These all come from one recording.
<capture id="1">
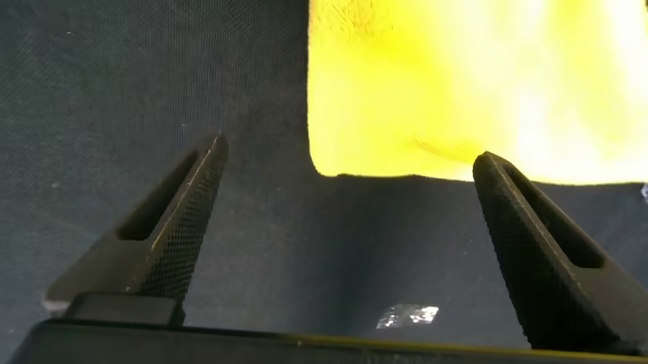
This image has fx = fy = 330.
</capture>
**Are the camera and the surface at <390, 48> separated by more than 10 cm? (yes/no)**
Yes.

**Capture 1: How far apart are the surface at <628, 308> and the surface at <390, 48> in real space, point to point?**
14.7 cm.

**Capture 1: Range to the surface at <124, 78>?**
16.1 cm.

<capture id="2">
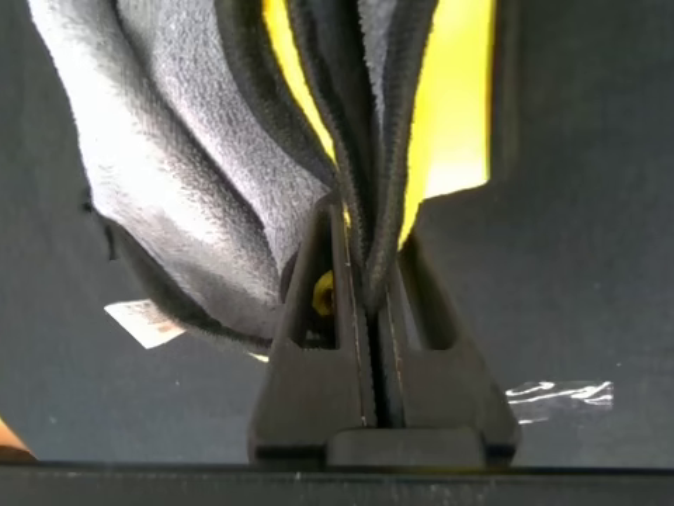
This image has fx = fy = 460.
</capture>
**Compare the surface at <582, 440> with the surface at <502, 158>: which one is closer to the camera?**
The surface at <502, 158>.

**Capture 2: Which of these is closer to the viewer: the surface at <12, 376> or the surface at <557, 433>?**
The surface at <557, 433>.

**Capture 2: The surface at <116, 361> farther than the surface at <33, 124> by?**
7.8 cm.

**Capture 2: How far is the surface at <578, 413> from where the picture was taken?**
27.7 cm.

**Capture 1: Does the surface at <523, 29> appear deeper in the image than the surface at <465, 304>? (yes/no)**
No.

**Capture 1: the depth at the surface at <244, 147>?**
19.0 cm.

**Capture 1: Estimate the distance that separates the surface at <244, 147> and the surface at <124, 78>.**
6.9 cm.

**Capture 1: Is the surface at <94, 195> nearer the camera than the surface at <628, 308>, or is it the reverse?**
The surface at <628, 308>.

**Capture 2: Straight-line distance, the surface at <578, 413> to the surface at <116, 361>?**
30.2 cm.

